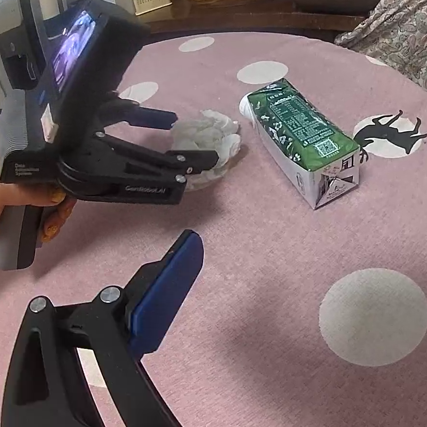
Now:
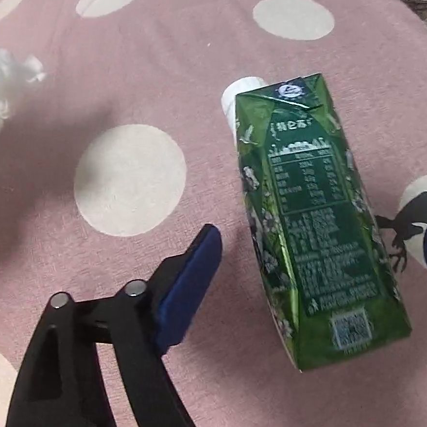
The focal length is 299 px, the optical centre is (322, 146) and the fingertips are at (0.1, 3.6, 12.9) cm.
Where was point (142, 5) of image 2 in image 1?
[165, 91]
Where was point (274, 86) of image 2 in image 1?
[263, 88]
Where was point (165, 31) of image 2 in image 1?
[188, 99]
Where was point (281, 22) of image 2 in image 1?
[256, 77]
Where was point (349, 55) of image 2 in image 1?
[302, 80]
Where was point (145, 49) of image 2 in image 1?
[182, 111]
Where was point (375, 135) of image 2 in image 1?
[329, 109]
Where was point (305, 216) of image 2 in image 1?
[291, 117]
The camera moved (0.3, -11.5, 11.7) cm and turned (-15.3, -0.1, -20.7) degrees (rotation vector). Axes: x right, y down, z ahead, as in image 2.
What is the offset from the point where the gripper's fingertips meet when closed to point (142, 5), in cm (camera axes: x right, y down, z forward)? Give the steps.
Match in image 1: (165, 91)
Lens distortion: too large to triangulate
Depth ≈ 21.4 cm
Right of the camera ≈ -16.5 cm
Down from the camera ≈ -12.9 cm
Offset = (right, down, depth) − fingertips = (-16.5, -12.9, 21.4) − (0.1, 3.6, 12.9) = (-16.6, -16.5, 8.5) cm
Between the fingers? no
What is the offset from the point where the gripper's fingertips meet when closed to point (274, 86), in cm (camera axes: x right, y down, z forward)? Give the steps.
Match in image 1: (263, 88)
Lens distortion: small
With the camera's turn undone = (263, 88) rotated by (15.3, 0.1, 20.7) degrees = (300, -20)
Disparity in y = -20 − 86 = -106 px
Pixels from centre = -20 − 146 = -166 px
Depth = (focal length × move down − pixels from centre × move ahead) ÷ disparity = (299 × (-11.5) − (-166) × 11.7) ÷ (-106) = (-3438.5 − (-1942.2)) ÷ (-106) = -1496.3 ÷ (-106) = 14.1 cm
Right of the camera = (x − centre x) × depth ÷ focal length = (274 − 322) × 14.1 ÷ 299 = -2.3 cm
Down from the camera = (y − centre y) × depth ÷ focal length = (86 − 146) × 14.1 ÷ 299 = -2.8 cm
Offset = (right, down, depth) − fingertips = (-2.3, -2.8, 14.1) − (0.1, 3.6, 12.9) = (-2.4, -6.4, 1.2) cm
Between the fingers? no
